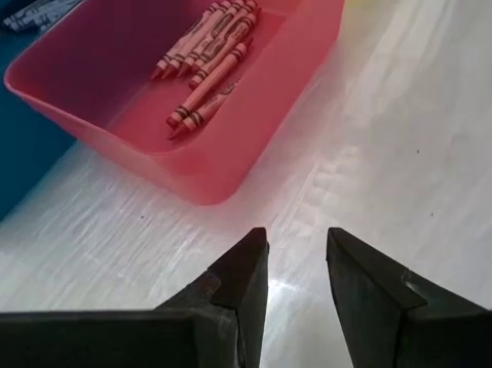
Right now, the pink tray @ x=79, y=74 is 17.6 cm from the gripper tips.
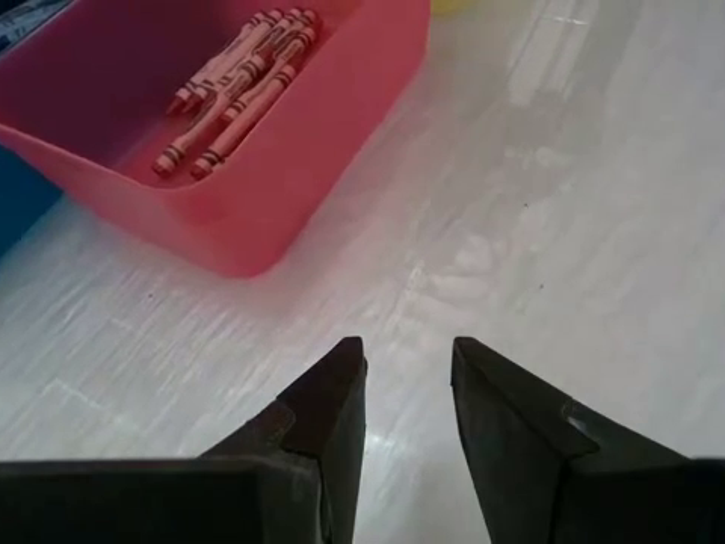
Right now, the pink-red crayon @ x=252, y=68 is 21.2 cm from the gripper tips.
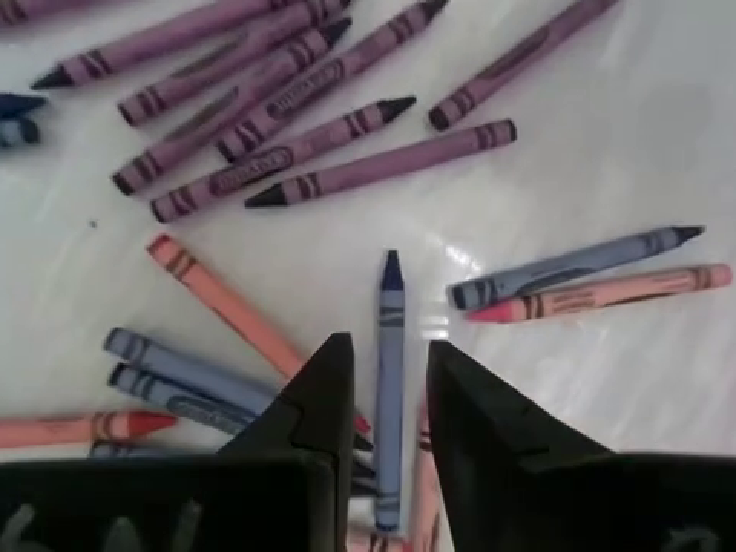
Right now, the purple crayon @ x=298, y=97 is 9.8 cm from the gripper tips.
